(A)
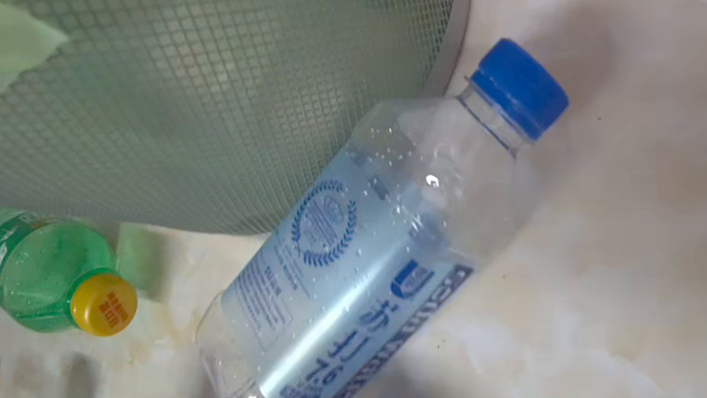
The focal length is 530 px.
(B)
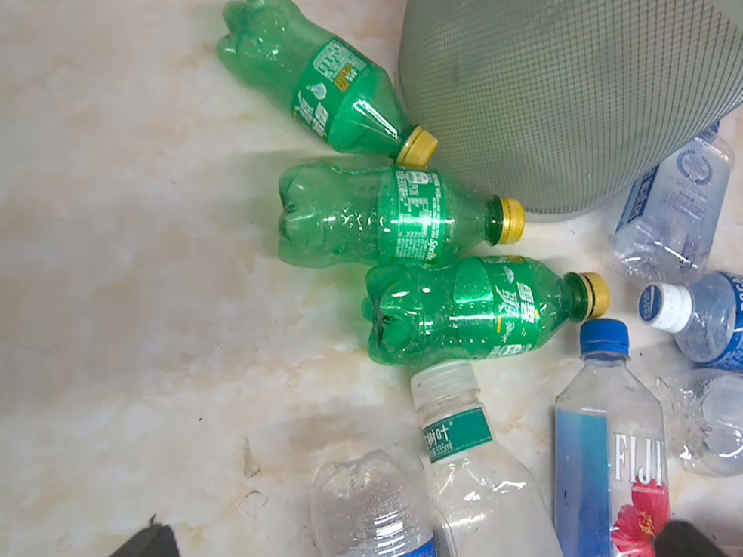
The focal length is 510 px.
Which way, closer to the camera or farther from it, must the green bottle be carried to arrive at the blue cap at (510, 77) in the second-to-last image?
Closer.
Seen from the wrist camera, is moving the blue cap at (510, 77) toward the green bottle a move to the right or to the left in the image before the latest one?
Left.
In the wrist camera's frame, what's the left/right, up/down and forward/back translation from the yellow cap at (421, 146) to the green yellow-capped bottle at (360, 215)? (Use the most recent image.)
Left 3.7 centimeters, down 4.7 centimeters and back 3.8 centimeters.
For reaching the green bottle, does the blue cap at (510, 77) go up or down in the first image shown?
Down.
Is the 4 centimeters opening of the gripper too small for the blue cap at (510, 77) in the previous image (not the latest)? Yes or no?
No.
